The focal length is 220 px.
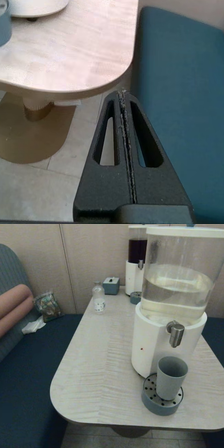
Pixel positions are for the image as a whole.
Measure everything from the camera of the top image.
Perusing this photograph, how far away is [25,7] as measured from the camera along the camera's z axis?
14.76 inches

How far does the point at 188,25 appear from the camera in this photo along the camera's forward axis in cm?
129.6

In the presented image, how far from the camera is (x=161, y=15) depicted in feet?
4.257

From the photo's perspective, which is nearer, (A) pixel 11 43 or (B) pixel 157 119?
(A) pixel 11 43

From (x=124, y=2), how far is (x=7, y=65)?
1.192 ft

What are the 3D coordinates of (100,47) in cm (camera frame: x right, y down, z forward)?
(-2.2, -11.7, 40.0)

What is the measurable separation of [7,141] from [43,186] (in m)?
0.271

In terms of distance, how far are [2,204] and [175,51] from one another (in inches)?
39.68

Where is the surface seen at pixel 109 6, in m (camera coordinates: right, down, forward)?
(-0.007, -0.250, 0.517)

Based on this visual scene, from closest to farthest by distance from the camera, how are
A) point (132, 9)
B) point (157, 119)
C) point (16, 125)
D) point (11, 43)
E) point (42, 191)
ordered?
point (11, 43)
point (132, 9)
point (157, 119)
point (42, 191)
point (16, 125)

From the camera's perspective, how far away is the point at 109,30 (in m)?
0.446

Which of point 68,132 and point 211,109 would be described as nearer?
point 211,109

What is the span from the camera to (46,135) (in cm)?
105.5

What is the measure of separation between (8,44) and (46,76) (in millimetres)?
93

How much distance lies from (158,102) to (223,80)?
0.400 m

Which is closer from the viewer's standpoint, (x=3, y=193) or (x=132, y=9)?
(x=132, y=9)

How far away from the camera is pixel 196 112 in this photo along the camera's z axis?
32.94 inches

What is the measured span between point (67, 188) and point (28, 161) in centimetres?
20.7

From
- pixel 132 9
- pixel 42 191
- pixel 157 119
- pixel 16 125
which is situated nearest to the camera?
pixel 132 9

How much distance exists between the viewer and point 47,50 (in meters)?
0.357

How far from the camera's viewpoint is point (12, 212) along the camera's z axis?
0.829 metres

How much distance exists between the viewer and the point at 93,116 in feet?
3.984

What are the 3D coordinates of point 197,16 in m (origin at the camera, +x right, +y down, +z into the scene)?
(0.520, -0.582, 1.362)
